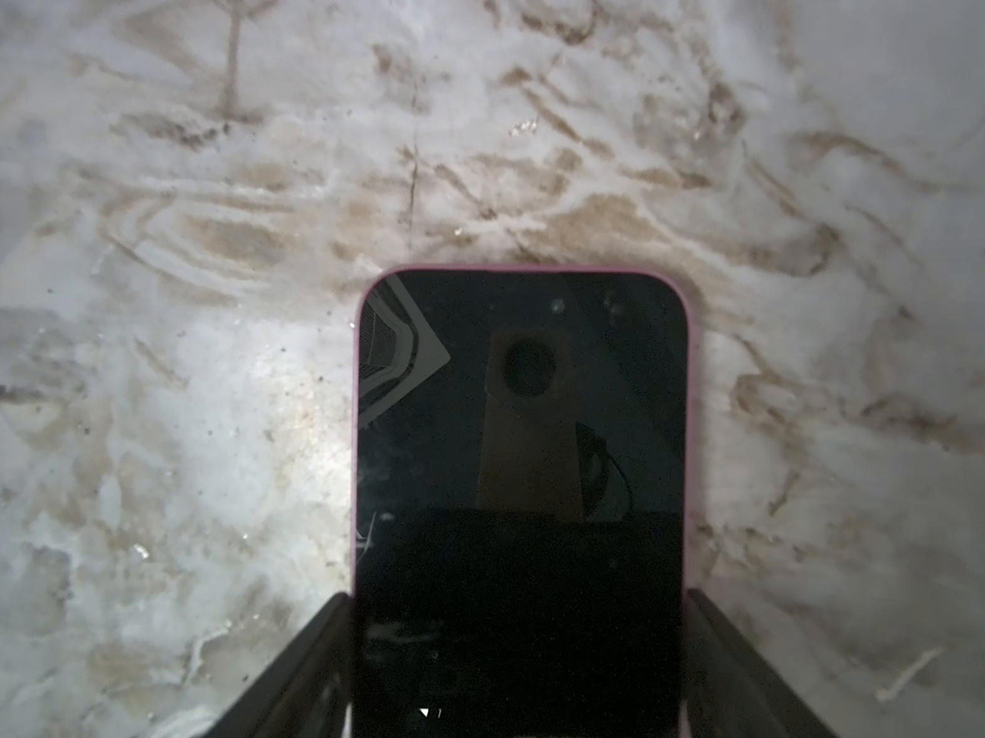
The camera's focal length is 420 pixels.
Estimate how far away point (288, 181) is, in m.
0.11
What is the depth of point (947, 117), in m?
0.09
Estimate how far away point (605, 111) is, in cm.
9.8
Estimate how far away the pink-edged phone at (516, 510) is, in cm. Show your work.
Physical size ≈ 7.1 cm
Edge pixels: (355, 508), (683, 513)
Size in the image = sqrt((683 - 355)^2 + (513 - 508)^2) = 328 px
Distance from the camera = focal length * physical size / size in the image = 420 * 7.1 / 328 = 9.1 cm
